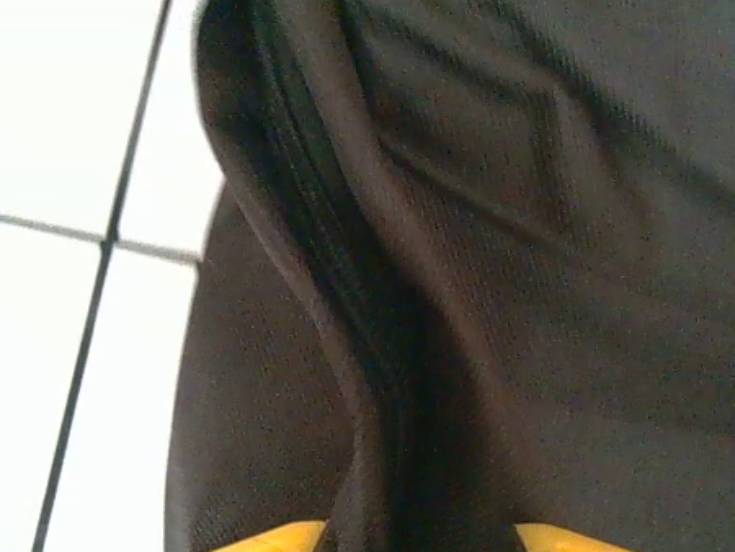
What distance separates the point at (x=74, y=146) from the point at (x=280, y=441), in cm? Number only. Answer: 12.1
At what distance from the camera does the point at (x=280, y=441) appear, in cm? Number only. Answer: 14.7
In this picture, how far from the camera is the point at (x=138, y=487), in cm? Number only. Answer: 19.9
Pick the nearer of the point at (x=255, y=456) and the point at (x=74, y=146). Answer: point at (x=255, y=456)
